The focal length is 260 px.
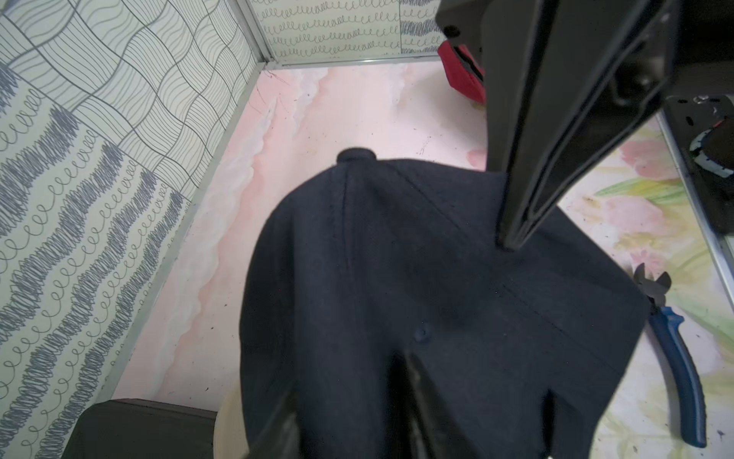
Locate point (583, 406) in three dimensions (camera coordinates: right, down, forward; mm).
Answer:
(103, 80, 119)

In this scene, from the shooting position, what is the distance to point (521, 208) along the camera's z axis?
0.090 metres

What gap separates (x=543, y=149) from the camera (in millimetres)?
82

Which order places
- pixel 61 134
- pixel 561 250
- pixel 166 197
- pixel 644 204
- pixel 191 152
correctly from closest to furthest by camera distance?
pixel 561 250
pixel 61 134
pixel 644 204
pixel 166 197
pixel 191 152

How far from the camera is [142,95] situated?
38.9 cm

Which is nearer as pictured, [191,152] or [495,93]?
[495,93]

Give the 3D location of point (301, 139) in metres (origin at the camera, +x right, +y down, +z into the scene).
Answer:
(-0.113, -0.146, 0.480)

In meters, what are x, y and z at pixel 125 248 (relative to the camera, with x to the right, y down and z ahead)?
(-0.347, 0.035, 0.378)

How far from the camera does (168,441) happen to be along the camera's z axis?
0.247 metres

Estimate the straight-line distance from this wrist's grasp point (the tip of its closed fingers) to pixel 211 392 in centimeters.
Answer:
32.6

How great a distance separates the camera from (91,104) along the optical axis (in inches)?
12.97

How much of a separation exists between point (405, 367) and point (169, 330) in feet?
1.346

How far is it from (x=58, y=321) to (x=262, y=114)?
1.376 ft

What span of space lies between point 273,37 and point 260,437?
29.83 inches

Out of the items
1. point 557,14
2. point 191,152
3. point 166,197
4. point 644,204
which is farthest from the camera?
point 191,152

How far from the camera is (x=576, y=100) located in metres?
0.074

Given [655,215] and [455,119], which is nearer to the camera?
[655,215]

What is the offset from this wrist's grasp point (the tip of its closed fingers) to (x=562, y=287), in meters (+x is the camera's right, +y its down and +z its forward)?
(0.090, -0.023, 0.021)

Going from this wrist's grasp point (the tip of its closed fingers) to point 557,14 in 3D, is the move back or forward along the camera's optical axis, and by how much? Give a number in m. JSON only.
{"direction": "back", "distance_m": 0.020}

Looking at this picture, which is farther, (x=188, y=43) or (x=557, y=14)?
(x=188, y=43)

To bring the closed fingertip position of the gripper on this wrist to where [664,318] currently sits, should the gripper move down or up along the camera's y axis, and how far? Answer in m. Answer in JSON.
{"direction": "down", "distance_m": 0.040}

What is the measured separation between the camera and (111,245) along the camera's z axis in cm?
36.0

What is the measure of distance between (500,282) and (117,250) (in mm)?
483

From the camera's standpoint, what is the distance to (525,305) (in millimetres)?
113

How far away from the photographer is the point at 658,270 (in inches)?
11.54

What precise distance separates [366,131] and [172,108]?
0.331m

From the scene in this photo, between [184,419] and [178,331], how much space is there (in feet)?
0.438
